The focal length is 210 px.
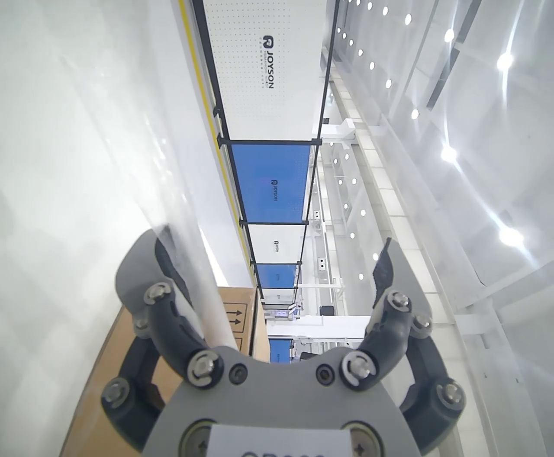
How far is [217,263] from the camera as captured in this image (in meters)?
2.474

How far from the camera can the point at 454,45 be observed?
748.4 cm

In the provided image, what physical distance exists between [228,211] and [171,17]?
1960 millimetres

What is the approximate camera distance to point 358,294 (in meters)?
8.742

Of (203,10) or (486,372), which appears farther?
(486,372)

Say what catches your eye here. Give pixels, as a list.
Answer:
- box [233, 311]

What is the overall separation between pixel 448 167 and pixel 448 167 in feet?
0.060

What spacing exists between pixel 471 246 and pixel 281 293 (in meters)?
7.222

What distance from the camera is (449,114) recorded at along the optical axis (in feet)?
26.668

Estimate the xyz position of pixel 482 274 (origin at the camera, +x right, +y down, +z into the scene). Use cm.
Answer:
(703.0, 164.1, 687.3)

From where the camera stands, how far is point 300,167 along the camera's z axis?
8.635 feet

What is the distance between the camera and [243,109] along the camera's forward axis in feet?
6.782

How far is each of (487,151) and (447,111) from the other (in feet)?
8.772

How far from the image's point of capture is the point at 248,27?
1544 millimetres

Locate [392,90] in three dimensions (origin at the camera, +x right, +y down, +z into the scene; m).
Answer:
(5.979, -7.539, 10.927)

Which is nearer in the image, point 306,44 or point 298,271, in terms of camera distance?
point 306,44

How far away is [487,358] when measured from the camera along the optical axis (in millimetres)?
6325

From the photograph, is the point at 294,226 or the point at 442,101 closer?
the point at 294,226
